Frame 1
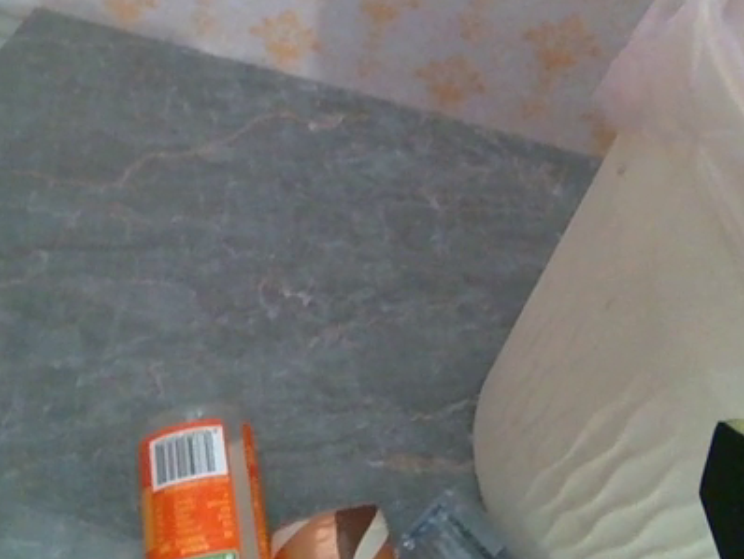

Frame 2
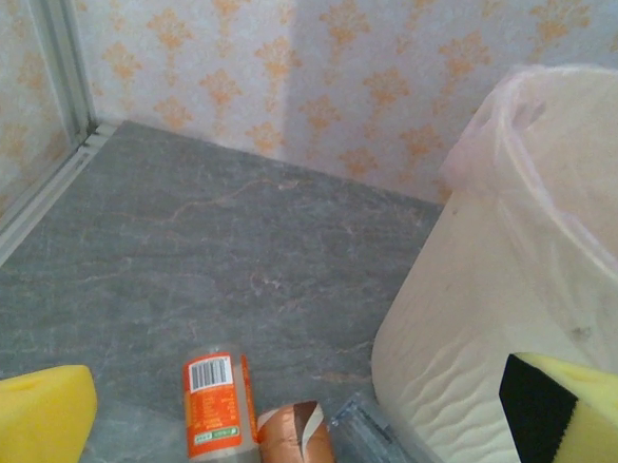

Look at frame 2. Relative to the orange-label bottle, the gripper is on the right.
